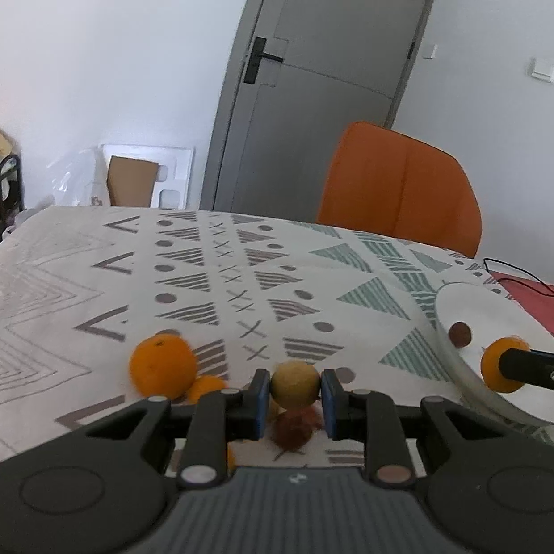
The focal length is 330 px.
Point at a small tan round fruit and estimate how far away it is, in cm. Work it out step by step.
Position in the image: (296, 379)
Edges: (295, 360), (295, 409)
Size in pixels = 409 − 360 = 49 px
Real size ≈ 2.2 cm
Distance = focal length × real size / size in pixels = 330 × 2.2 / 49 = 14.8 cm
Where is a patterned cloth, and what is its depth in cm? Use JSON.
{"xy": [43, 331], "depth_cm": 19.4}
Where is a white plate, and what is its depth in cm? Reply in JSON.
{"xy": [492, 317], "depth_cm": 35.9}
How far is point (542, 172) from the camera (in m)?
0.80
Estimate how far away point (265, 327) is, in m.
0.26
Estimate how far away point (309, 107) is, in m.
1.42
